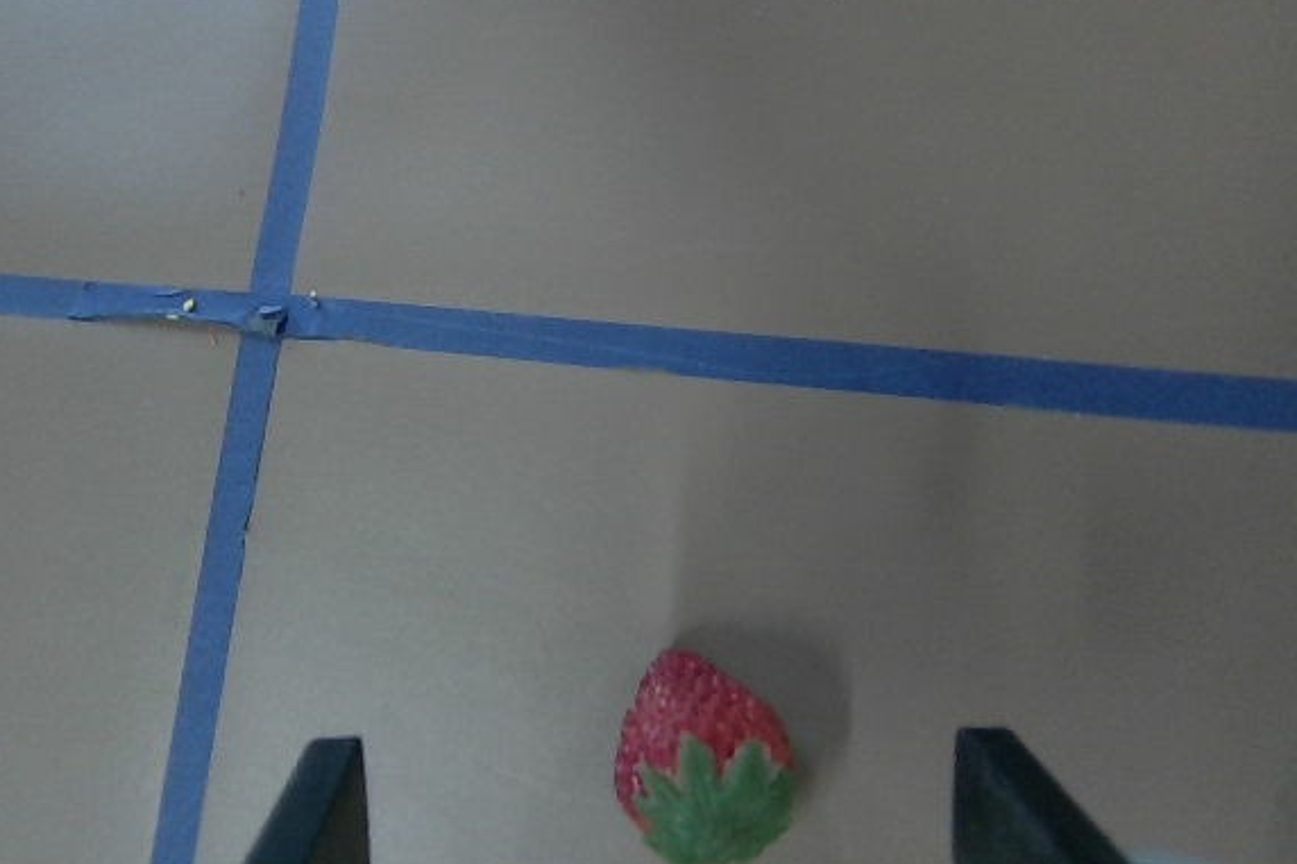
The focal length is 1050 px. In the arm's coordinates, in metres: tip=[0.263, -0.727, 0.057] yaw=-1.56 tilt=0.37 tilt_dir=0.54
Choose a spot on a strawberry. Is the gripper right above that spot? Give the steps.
Strawberry: at (704, 754)
Where the gripper would land: (674, 746)
Error right in the picture ≈ 0.005 m
Error up in the picture ≈ -0.001 m
Picture right, in the arm's axes = (cos(yaw), sin(yaw)) = (cos(-1.56), sin(-1.56)) = (0.011, -1.000)
Picture up, in the arm's axes = (-sin(yaw), cos(yaw)) = (1.000, 0.011)
Move = error right × picture right + error up × picture up = 0.005 × (0.011, -1.000) + (-0.001) × (1.000, 0.011) = (-0.001, -0.005) m
Target = tip + move = (0.263, -0.727) + (-0.001, -0.005) = (0.262, -0.732) m
Distance to move = √((-0.001)² + (-0.005)²) = 0.005 m
Lined up (within 0.02 m)? 0.005 < 0.02, so yes
